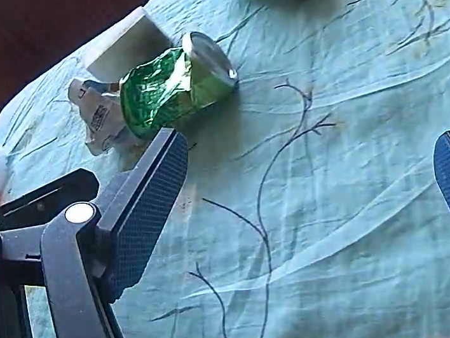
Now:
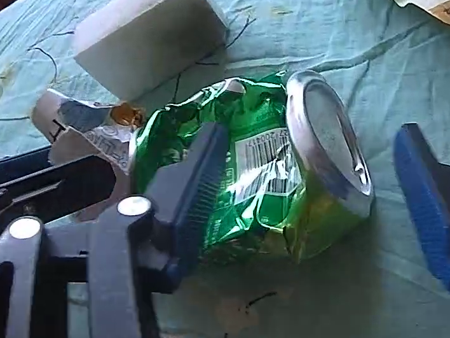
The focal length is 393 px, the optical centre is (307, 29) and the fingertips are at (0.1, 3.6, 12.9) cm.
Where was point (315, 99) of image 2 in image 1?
[199, 39]
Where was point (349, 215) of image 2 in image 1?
[222, 84]
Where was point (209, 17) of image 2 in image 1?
[160, 35]
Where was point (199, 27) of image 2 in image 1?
[155, 42]
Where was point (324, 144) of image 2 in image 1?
[202, 53]
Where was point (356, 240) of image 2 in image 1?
[229, 100]
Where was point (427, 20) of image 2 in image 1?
[264, 1]
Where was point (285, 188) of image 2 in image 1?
[186, 73]
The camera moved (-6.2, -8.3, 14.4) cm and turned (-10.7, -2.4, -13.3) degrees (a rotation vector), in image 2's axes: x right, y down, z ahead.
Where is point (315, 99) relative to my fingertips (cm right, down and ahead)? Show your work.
In image 1: (199, 39)
Lens distortion: small
Without the rotation = (199, 39) rotated by (10.7, 2.4, 13.3) degrees = (224, -58)
Disparity in y = -58 - 99 = -157 px
Pixels from centre = -58 - 29 = -87 px
Depth = (focal length * move down - pixels from centre * move ahead) / disparity = (393 * (-8.3) - (-87) * 14.4) / (-157) = (-3261.9 - (-1252.8)) / (-157) = -2009.1 / (-157) = 12.8 cm
Right of the camera = (x - centre x) * depth / focal length = (315 - 307) * 12.8 / 393 = 0.3 cm
Down from the camera = (y - centre y) * depth / focal length = (99 - 29) * 12.8 / 393 = 2.3 cm
Offset = (right, down, depth) - fingertips = (0.3, 2.3, 12.8) - (0.1, 3.6, 12.9) = (0.2, -1.3, -0.1) cm
Between the fingers? maybe
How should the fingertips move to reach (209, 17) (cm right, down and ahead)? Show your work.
In image 1: (160, 35)
Lens distortion: small
Without the rotation = (160, 35) rotated by (10.7, 2.4, 13.3) degrees = (186, -71)
Disparity in y = -71 - 17 = -88 px
Pixels from centre = -71 - 29 = -100 px
Depth = (focal length * move down - pixels from centre * move ahead) / disparity = (393 * (-8.3) - (-100) * 14.4) / (-88) = (-3261.9 - (-1440)) / (-88) = -1821.9 / (-88) = 20.7 cm
Right of the camera = (x - centre x) * depth / focal length = (209 - 307) * 20.7 / 393 = -5.2 cm
Down from the camera = (y - centre y) * depth / focal length = (17 - 29) * 20.7 / 393 = -0.6 cm
Offset = (right, down, depth) - fingertips = (-5.2, -0.6, 20.7) - (0.1, 3.6, 12.9) = (-5.3, -4.2, 7.8) cm
Between the fingers? no
